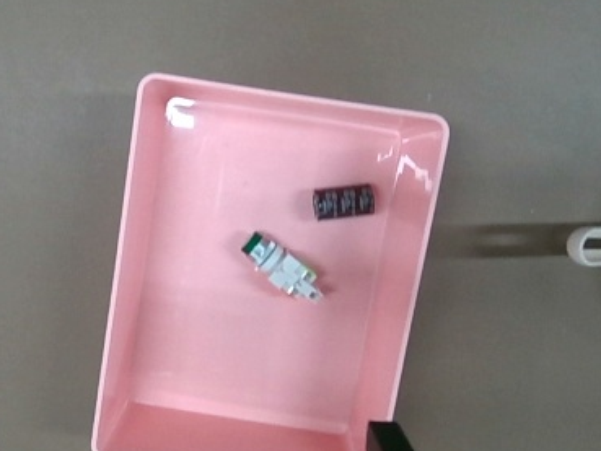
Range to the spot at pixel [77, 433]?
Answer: 60.3 cm.
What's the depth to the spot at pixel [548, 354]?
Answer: 64.3 cm.
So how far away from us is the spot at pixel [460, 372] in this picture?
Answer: 63.6 cm.
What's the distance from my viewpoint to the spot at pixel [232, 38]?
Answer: 57.0 cm.
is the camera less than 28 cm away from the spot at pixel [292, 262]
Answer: No.
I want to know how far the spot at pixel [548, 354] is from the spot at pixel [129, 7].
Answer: 51.5 cm.
